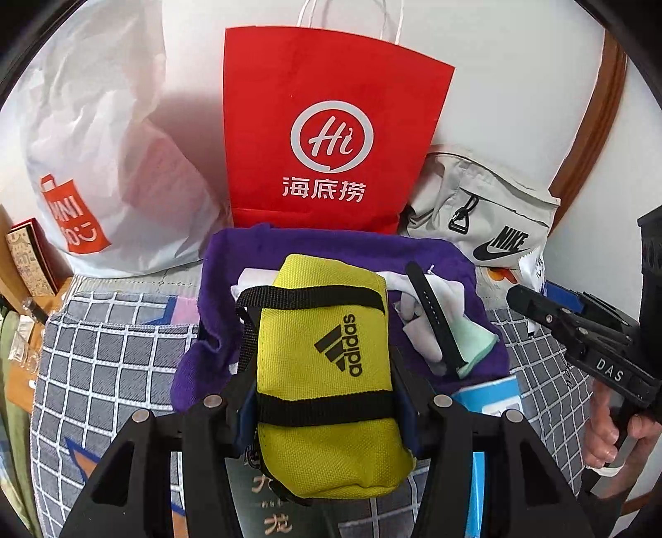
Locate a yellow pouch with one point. (327,373)
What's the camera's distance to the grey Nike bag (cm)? 31.3
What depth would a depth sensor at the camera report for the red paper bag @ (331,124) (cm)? 21.6
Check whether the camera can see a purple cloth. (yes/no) Yes.
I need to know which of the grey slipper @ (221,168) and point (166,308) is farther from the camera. Not in the image.
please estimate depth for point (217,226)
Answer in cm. 30.3
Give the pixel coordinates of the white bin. White bin not visible.
